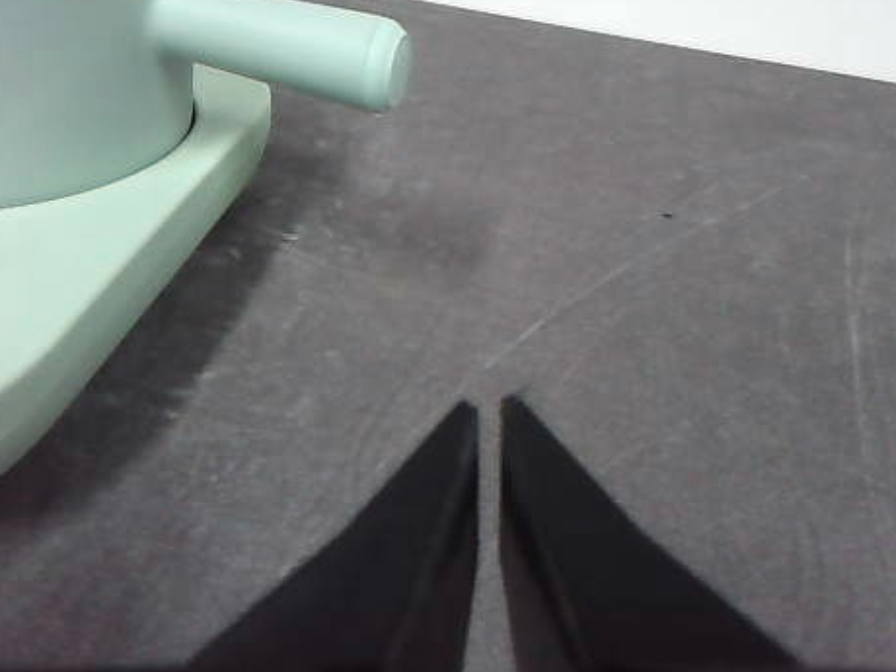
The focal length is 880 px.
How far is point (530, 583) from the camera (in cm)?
9.2
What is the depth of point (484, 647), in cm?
23.7
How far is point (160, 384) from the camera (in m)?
0.303
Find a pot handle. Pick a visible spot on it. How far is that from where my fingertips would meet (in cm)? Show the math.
Where the fingertips would meet: pixel (492, 430), depth ≈ 12.3 cm
Pot handle: pixel (349, 57), depth ≈ 28.1 cm
Forward = object depth − fingertip depth = 28.1 − 12.3 = 15.8 cm
Right of the fingertips ≈ -4.4 cm
Down from the fingertips ≈ -8.1 cm
Straight-line distance = √(forward² + right² + down²) = √(15.8² + (-4.4)² + (-8.1)²) = 18.3 cm
